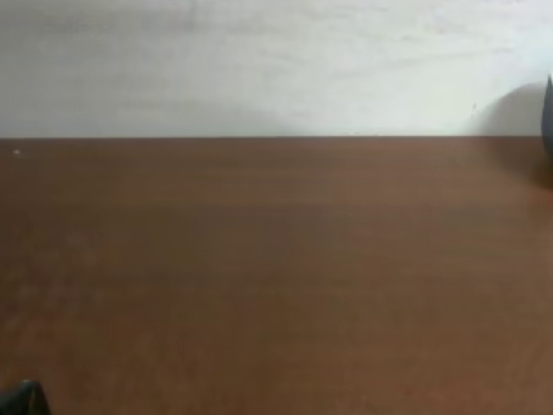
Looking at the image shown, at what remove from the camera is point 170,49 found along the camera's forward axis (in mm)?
610

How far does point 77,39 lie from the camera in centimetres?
61.5

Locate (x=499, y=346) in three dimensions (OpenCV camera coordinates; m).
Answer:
(0.137, 0.085, 0.336)

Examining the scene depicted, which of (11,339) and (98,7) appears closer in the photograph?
(11,339)

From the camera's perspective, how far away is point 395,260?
1.381 feet

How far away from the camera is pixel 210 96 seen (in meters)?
0.630

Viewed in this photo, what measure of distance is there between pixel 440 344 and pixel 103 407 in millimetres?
198

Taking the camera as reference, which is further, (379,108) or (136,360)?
(379,108)

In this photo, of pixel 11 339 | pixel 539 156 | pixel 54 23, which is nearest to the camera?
pixel 11 339

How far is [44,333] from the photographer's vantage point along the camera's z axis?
37.7 centimetres

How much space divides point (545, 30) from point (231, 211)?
1.199 feet

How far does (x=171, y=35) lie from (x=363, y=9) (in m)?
0.200

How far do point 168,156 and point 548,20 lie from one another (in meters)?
0.414

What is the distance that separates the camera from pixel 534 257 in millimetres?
411

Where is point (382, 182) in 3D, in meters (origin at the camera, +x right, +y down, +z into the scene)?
(0.102, -0.024, 0.532)

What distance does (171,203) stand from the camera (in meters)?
0.517

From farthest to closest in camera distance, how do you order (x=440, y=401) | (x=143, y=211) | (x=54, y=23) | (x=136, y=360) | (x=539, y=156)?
(x=54, y=23), (x=539, y=156), (x=143, y=211), (x=136, y=360), (x=440, y=401)

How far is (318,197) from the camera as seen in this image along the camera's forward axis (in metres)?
0.512

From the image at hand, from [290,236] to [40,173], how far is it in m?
0.281

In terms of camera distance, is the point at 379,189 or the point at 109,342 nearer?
the point at 109,342

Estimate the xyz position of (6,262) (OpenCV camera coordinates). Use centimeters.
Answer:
(-20.4, 4.2, 45.2)

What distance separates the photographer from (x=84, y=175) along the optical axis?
1.895 ft

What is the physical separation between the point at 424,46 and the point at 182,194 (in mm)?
288
